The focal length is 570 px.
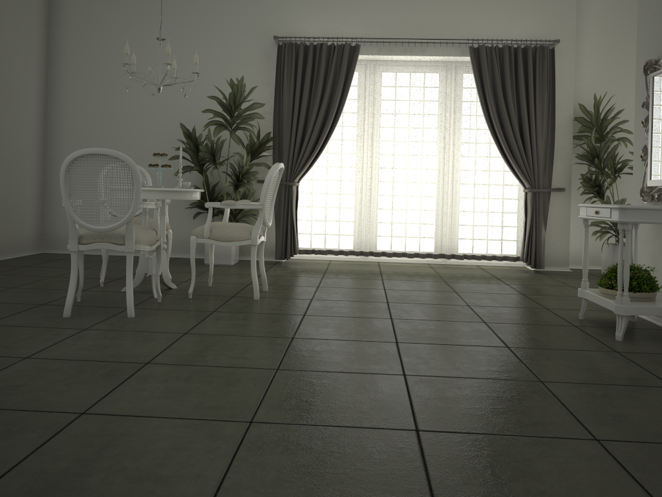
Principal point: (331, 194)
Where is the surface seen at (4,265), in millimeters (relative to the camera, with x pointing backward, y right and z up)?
(-5862, -3356, -723)

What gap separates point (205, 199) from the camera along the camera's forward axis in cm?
658

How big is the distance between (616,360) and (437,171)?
3.92 metres

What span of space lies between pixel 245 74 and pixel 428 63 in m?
2.20

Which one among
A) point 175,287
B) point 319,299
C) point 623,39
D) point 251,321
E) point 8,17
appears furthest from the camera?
point 623,39

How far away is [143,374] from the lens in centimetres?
252

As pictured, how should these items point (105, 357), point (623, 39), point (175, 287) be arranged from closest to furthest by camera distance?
point (105, 357) < point (175, 287) < point (623, 39)

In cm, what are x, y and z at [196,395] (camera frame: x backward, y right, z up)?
(-228, -54, -80)

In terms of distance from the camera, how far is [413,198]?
6.70 metres

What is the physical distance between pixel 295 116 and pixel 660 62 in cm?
381

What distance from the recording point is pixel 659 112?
3855mm

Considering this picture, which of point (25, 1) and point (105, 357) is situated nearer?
point (105, 357)

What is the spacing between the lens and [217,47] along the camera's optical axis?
695 centimetres

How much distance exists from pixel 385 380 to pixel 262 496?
1.08 m

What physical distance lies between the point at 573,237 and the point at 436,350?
4642 mm

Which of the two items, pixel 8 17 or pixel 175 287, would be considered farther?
pixel 8 17

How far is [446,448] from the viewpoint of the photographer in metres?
1.86

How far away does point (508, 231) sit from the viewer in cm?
673

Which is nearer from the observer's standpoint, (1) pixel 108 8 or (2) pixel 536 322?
(2) pixel 536 322

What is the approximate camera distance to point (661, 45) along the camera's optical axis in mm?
3978

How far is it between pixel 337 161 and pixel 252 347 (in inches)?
158

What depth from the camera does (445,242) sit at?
22.2 feet

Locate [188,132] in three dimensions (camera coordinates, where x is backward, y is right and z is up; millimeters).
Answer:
(-6493, -1622, 706)
